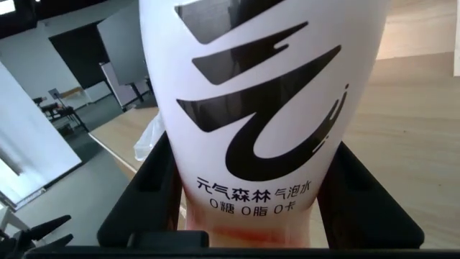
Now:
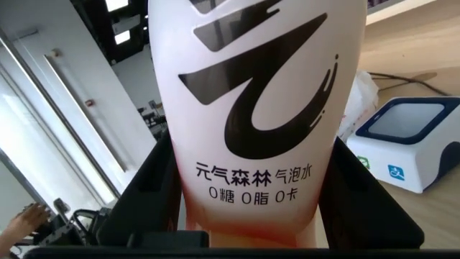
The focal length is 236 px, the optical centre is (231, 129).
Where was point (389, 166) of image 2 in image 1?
hidden
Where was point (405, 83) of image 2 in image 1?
hidden
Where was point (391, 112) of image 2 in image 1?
hidden
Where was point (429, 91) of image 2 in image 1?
hidden
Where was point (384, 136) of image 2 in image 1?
hidden
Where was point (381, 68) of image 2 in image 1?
hidden
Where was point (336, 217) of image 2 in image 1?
on the gripper
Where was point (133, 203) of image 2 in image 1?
on the gripper
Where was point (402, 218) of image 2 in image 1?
on the gripper
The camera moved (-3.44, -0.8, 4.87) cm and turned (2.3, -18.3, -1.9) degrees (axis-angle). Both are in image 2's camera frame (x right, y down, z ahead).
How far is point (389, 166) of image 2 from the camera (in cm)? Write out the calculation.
In image 1: hidden, so can't triangulate
Depth ≈ 27.5 cm
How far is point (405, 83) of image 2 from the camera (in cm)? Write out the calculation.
In image 1: hidden, so can't triangulate
Depth ≈ 53.5 cm
